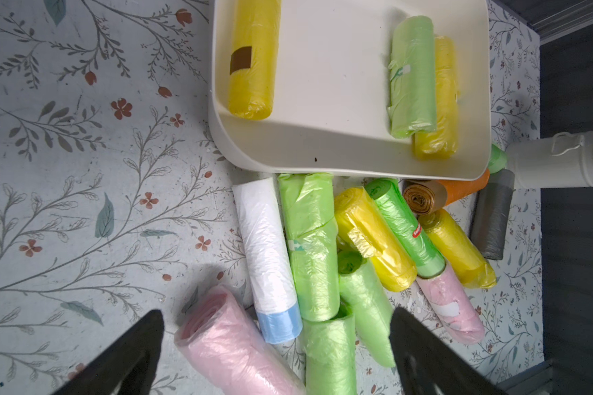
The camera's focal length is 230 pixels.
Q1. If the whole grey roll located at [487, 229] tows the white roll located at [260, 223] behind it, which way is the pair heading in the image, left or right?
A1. Right

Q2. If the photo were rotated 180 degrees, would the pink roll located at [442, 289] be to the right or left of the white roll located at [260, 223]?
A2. Left

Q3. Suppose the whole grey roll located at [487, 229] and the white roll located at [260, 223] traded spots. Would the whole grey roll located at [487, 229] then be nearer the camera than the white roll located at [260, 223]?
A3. Yes

